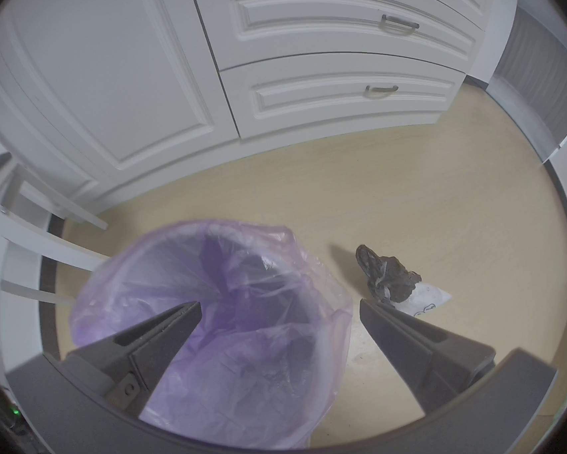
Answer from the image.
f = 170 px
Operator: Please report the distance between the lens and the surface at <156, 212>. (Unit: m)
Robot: Somewhere near 0.440m.
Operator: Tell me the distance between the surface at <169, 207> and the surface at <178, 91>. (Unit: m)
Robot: I'd say 0.317m.
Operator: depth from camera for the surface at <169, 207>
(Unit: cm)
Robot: 44.3cm, roughly.
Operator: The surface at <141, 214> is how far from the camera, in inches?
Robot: I'd estimate 17.4in.
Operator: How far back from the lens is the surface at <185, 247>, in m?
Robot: Its depth is about 0.149m.
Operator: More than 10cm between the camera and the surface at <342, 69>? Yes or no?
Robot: Yes
